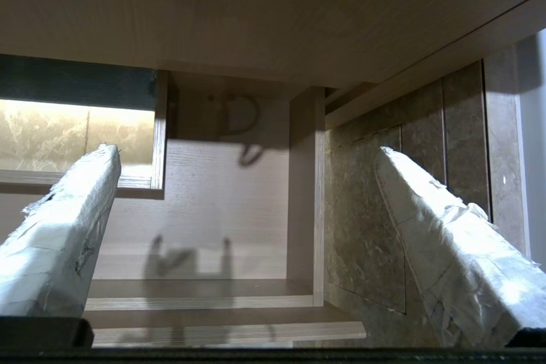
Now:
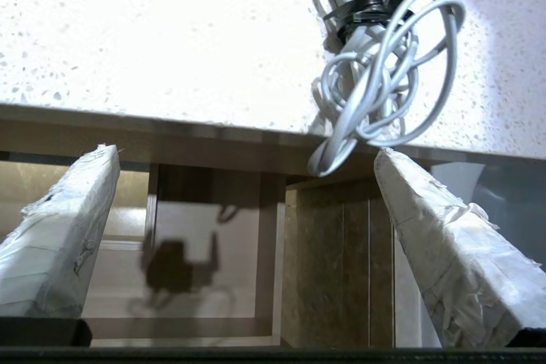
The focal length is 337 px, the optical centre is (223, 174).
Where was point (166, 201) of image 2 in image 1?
[177, 139]
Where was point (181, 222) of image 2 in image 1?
[197, 165]
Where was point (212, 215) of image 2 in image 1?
[233, 157]
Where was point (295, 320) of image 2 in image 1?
[335, 284]
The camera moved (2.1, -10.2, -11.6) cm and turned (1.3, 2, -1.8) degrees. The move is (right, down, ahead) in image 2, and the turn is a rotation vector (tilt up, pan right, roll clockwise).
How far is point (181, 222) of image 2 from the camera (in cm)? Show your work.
In image 1: (197, 165)
Lens distortion: small
Corrected for the turn = (197, 165) rotated by (-1.3, -2, 1.8) degrees = (185, 172)
Parallax in y = 172 - 222 = -50 px
Pixels from centre = 172 - 174 = -2 px
Depth = (focal length * move down - pixels from centre * move ahead) / parallax = (337 * (-10.2) - (-2) * (-11.6)) / (-50) = (-3437.4 - 23.2) / (-50) = -3460.6 / (-50) = 69.2 cm
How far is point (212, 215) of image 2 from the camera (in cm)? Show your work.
In image 1: (233, 157)
Lens distortion: small
Corrected for the turn = (233, 157) rotated by (-1.3, -2, 1.8) degrees = (222, 165)
Parallax in y = 165 - 215 = -50 px
Pixels from centre = 165 - 174 = -9 px
Depth = (focal length * move down - pixels from centre * move ahead) / parallax = (337 * (-10.2) - (-9) * (-11.6)) / (-50) = (-3437.4 - 104.4) / (-50) = -3541.8 / (-50) = 70.8 cm
